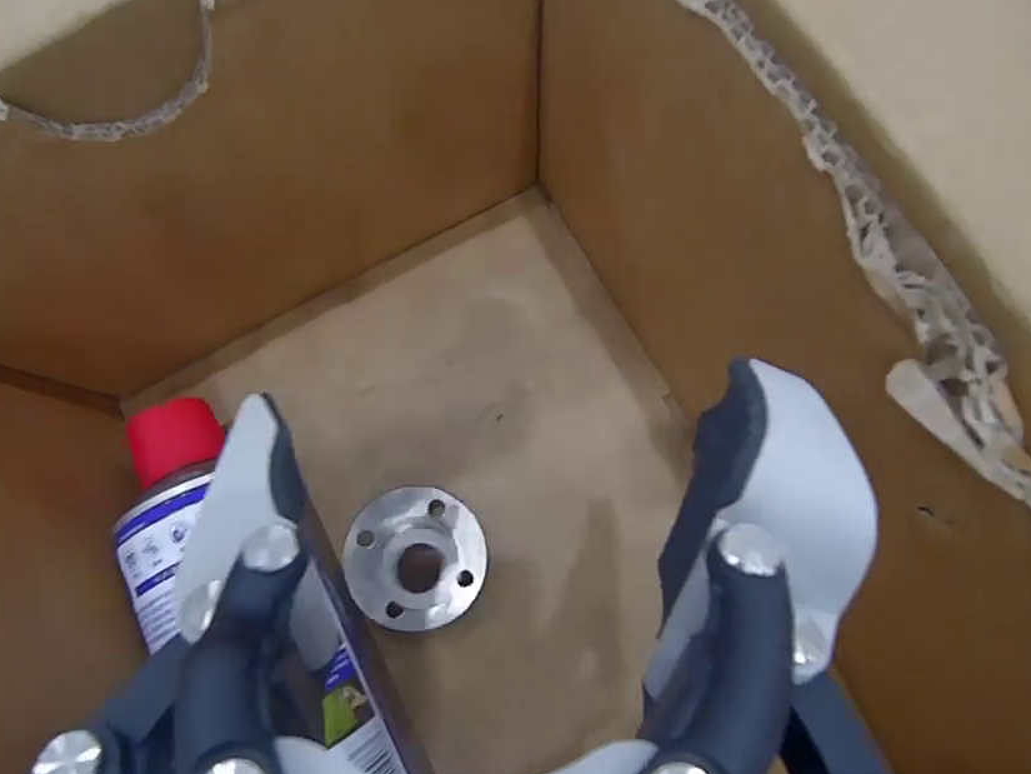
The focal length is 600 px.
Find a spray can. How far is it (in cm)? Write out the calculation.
Location: (174, 444)
Opposite edges: (133, 608), (184, 397)
Apparent span = sqrt((184 - 133)^2 + (608 - 397)^2) = 217 px
Physical span ≈ 7.5 cm
Depth = focal length * physical span / apparent span = 600 * 7.5 / 217 = 20.7 cm
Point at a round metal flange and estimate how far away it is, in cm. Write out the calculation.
Location: (419, 549)
Opposite edges: (414, 487), (414, 632)
Apparent span = 632 - 487 = 145 px
Physical span ≈ 5.7 cm
Depth = focal length * physical span / apparent span = 600 * 5.7 / 145 = 23.6 cm
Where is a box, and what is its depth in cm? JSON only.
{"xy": [485, 109], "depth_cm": 20.3}
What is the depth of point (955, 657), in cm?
13.9
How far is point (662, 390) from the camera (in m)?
0.250
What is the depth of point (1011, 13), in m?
0.093
